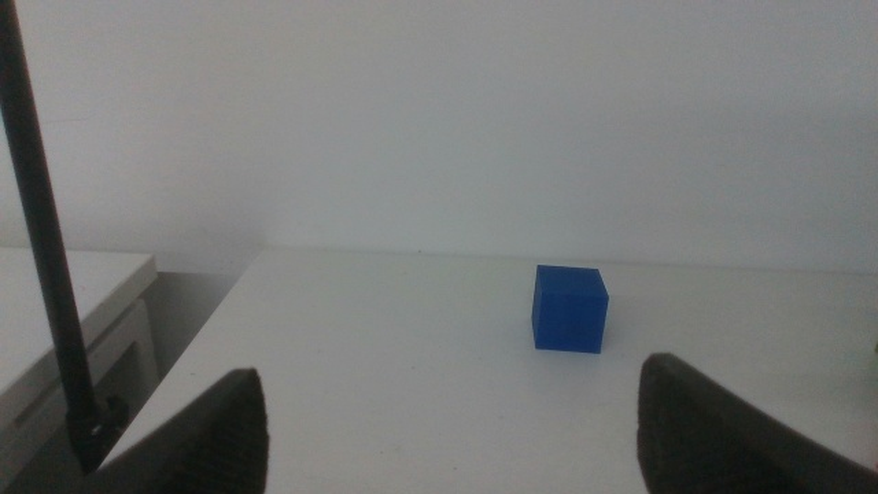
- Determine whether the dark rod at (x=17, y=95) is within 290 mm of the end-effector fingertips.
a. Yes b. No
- b.
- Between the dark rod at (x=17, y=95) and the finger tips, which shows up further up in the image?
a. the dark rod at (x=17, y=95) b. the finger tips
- a.
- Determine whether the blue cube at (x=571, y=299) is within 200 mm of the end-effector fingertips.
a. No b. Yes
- a.
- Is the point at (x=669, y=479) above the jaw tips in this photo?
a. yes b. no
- b.
